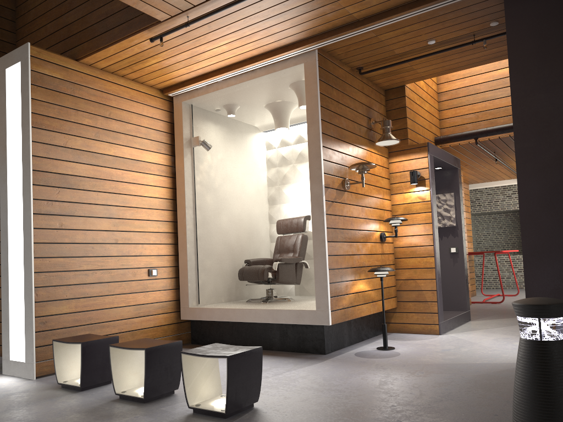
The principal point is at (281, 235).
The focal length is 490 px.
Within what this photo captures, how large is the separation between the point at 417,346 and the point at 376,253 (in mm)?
1141

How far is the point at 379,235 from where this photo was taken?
5738 millimetres

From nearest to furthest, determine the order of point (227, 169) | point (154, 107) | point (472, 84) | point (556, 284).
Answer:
point (556, 284) < point (154, 107) < point (227, 169) < point (472, 84)

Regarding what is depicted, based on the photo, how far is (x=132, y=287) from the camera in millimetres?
5278

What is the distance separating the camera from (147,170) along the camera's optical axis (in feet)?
18.2

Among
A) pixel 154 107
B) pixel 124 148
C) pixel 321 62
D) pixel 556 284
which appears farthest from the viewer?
pixel 154 107

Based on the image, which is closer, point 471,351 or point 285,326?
point 471,351

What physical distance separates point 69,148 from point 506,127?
5.31 m

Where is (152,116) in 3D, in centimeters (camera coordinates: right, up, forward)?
(-150, 138, 567)

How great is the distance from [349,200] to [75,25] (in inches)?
130

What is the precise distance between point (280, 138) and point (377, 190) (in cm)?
190

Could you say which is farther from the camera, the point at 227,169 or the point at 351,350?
the point at 227,169

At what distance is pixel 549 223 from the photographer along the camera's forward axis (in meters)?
3.73

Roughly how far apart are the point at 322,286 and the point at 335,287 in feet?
0.51

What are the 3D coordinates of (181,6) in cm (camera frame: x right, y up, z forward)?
(-82, 187, 398)

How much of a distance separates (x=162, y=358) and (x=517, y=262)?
11.3m

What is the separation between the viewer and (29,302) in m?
4.40

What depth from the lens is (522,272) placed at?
12354 mm

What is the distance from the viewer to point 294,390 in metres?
3.58

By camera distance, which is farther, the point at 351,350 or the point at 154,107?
the point at 154,107

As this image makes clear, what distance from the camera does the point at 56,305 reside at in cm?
455

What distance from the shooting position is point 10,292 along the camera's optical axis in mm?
4598

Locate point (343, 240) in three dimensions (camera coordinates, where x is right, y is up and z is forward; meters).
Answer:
(0.64, -0.06, 4.99)
